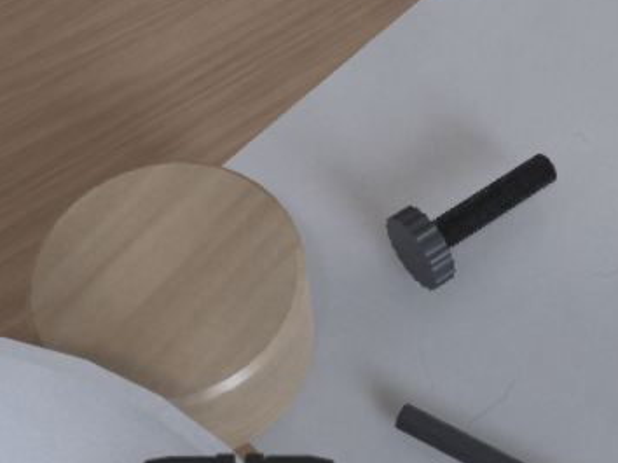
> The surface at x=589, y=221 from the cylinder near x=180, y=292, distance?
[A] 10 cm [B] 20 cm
A
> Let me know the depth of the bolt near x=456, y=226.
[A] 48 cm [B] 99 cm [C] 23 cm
C
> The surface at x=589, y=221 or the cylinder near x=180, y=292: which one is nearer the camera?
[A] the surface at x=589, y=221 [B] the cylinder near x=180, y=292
B
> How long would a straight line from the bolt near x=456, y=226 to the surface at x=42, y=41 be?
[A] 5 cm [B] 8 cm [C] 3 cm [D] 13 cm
D
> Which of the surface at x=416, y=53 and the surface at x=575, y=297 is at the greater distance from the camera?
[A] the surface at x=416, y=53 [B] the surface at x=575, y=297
A
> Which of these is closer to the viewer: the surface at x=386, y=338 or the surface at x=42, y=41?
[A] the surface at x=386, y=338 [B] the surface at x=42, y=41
A
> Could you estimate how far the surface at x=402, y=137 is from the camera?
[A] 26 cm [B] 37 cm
A
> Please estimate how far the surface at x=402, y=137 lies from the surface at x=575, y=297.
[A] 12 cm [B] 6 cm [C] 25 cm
B
